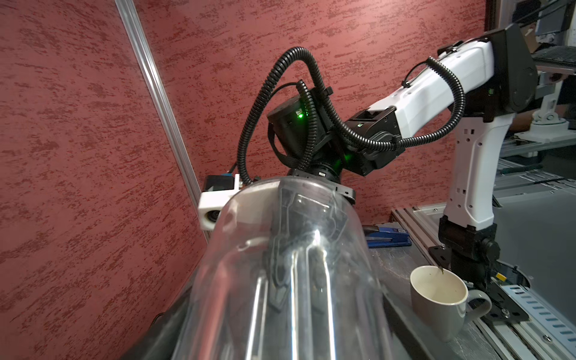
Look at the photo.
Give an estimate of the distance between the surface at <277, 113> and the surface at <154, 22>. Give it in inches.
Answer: 27.4 in
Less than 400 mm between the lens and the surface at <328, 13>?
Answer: No
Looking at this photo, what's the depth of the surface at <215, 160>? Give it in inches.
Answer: 30.0 in
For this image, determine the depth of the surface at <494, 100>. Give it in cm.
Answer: 30.0 cm
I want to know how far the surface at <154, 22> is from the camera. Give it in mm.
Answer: 629 mm
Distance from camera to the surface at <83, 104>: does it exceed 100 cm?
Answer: No
